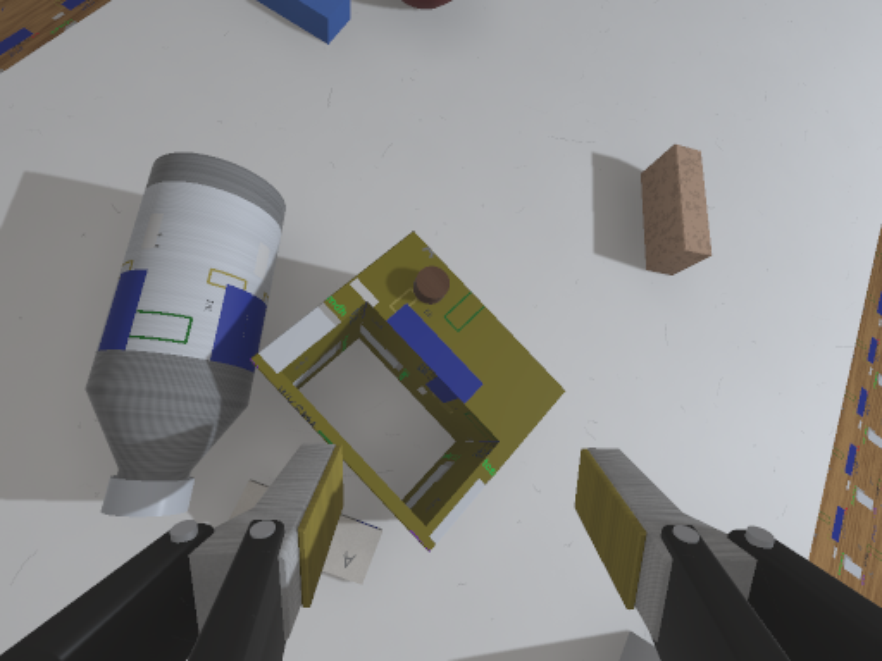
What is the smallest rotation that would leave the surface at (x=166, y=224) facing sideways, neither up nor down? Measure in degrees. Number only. 74
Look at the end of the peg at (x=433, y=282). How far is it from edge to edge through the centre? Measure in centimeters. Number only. 1.5
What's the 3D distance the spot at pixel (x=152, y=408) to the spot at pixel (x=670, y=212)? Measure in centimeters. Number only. 31.9
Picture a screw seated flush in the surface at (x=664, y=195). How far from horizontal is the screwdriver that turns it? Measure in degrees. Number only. 0
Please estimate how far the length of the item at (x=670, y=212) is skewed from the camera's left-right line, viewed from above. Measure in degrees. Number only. 85
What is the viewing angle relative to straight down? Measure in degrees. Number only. 20
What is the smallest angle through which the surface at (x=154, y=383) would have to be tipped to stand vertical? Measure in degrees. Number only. 85
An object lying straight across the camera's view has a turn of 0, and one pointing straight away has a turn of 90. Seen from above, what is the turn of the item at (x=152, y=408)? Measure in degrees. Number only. 86
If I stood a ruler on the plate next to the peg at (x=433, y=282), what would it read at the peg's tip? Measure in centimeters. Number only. 0.8
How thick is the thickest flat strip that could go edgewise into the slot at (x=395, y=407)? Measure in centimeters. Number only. 4.5
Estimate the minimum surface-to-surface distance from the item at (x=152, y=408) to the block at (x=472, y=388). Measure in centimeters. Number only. 0.5
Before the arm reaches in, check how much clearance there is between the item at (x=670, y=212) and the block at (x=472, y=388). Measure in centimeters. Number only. 15.0
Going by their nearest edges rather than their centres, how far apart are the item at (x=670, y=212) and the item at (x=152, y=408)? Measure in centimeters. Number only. 24.7
